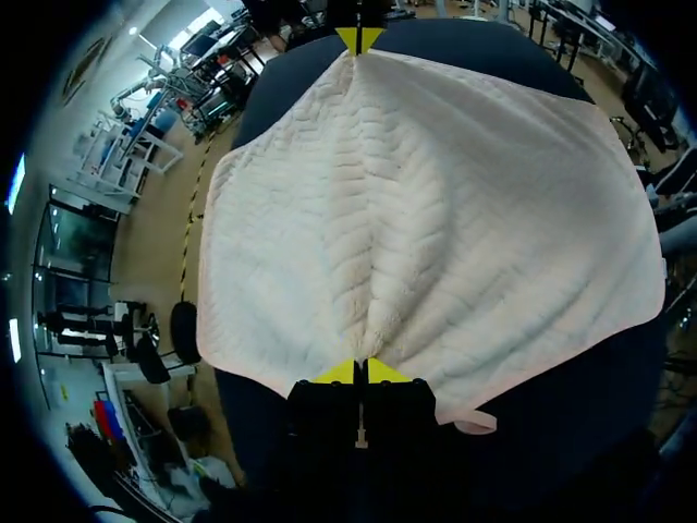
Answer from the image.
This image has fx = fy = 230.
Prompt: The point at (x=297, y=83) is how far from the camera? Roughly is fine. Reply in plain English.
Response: From where the picture was taken, the point at (x=297, y=83) is about 30 centimetres away.

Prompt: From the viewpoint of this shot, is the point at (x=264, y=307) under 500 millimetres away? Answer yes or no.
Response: yes

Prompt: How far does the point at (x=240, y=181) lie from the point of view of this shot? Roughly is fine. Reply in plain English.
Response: Seen from the camera, the point at (x=240, y=181) lies at a depth of 28 centimetres.

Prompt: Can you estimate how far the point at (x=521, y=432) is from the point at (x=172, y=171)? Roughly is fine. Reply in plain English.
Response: As the crow flies, the point at (x=172, y=171) to the point at (x=521, y=432) is 309 centimetres.

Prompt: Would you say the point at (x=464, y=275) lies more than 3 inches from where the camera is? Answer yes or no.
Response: yes

